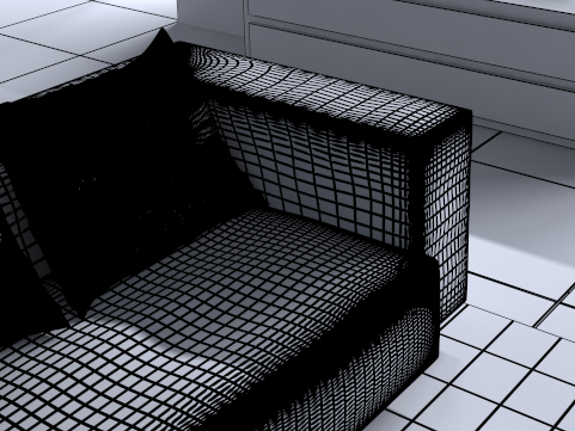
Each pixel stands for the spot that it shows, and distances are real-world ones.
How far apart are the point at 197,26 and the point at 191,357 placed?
2.99m

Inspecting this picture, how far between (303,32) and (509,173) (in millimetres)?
1061

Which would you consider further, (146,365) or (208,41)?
(208,41)

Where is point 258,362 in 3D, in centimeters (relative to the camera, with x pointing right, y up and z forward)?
(-5, -25, 187)

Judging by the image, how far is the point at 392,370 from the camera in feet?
6.83

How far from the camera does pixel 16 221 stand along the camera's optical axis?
212 centimetres

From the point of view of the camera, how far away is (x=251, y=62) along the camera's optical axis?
2550 mm

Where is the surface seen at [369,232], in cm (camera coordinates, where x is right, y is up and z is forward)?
(17, -3, 225)

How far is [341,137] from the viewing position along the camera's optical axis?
2.20m

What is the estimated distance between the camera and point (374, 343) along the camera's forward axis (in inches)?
79.2

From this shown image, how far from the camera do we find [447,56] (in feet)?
11.6

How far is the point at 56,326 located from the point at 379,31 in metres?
2.01

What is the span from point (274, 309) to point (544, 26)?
1654 millimetres

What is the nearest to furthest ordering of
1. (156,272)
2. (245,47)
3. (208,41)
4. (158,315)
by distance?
(158,315), (156,272), (245,47), (208,41)

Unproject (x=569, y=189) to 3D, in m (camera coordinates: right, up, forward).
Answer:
(0.83, 0.08, 3.12)

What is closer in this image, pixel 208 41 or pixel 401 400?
pixel 401 400

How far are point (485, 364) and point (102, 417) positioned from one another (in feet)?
3.11

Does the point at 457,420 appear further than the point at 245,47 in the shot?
No

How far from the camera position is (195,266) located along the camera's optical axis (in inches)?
86.3

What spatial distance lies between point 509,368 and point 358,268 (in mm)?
464

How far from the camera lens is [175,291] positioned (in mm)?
2099

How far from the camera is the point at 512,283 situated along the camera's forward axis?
105 inches

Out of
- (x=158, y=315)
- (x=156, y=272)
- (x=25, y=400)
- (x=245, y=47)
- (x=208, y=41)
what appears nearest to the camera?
(x=25, y=400)
